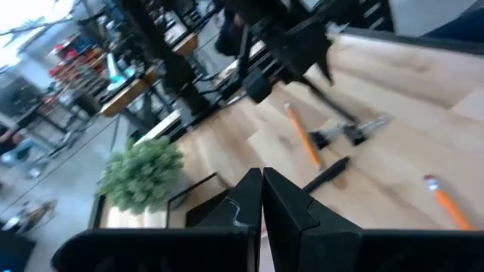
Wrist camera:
> Operator question: how far should I jog the arm left/right and up/down to center on the orange pencil located at (444, 200)?
(1) left by 19 cm and up by 8 cm
(2) right by 19 cm and up by 8 cm
(3) right by 19 cm and down by 8 cm
(4) left by 19 cm and down by 8 cm
3
> Is the gripper going to be short of the orange pencil located at (444, 200) even after moving 5 cm in the direction it points?
(1) No
(2) Yes
2
